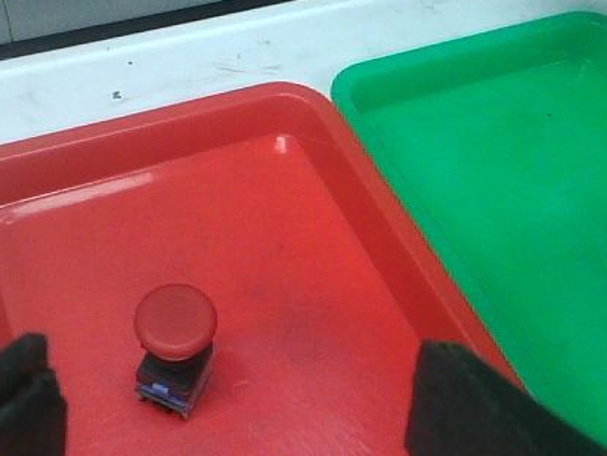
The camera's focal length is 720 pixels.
If I'm looking through this camera, how far away is the spot at pixel x=214, y=136?
[A] 32.7 cm
[B] 48.5 cm
B
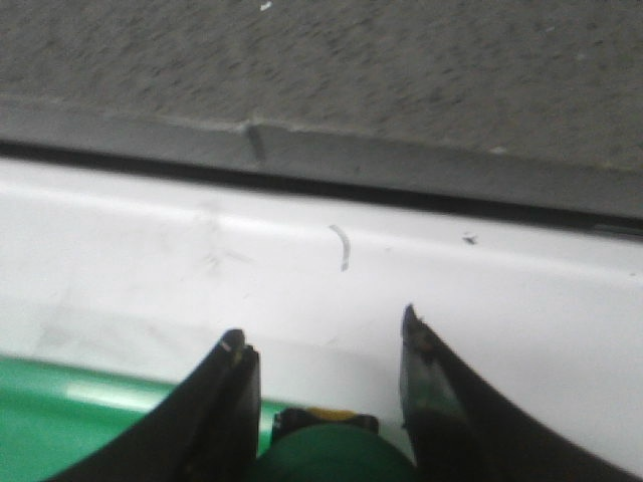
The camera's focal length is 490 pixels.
If I'm looking through this camera, how far away is the spot at pixel x=331, y=372?
[A] 16.2 cm
[B] 25.3 cm
B
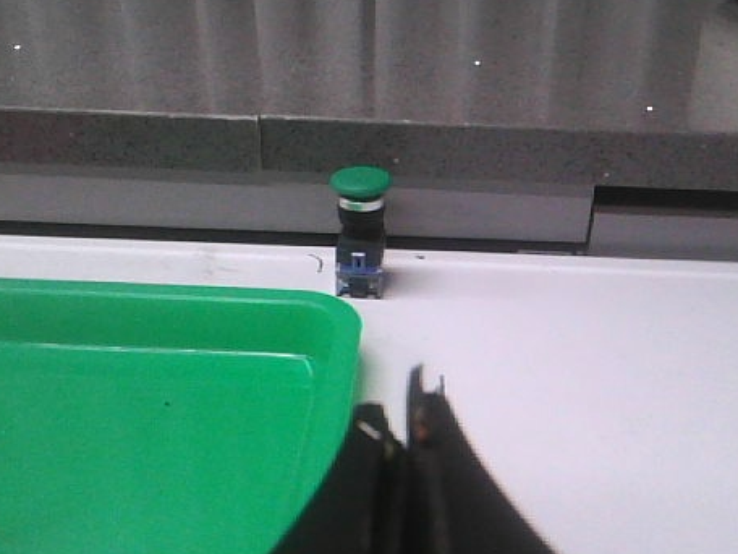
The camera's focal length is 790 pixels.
If I'm looking through this camera, how far away is the spot at pixel x=436, y=549?
[A] 7.7 cm
[B] 4.0 cm
A
